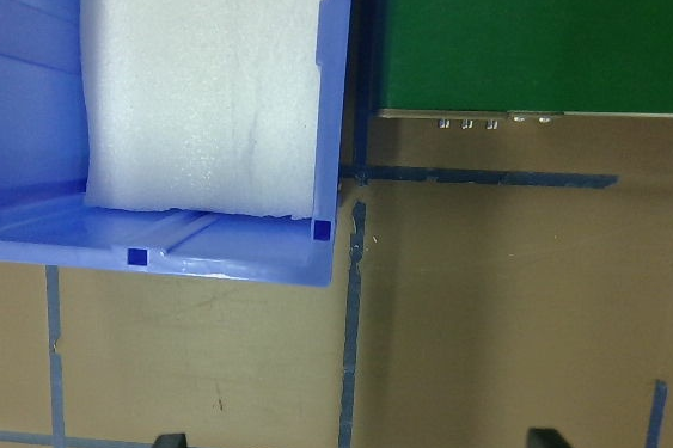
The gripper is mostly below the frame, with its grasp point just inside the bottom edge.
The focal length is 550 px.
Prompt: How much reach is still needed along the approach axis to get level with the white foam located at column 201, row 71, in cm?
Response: 24.0cm

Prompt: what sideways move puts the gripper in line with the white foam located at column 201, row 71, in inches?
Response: left: 3.4in

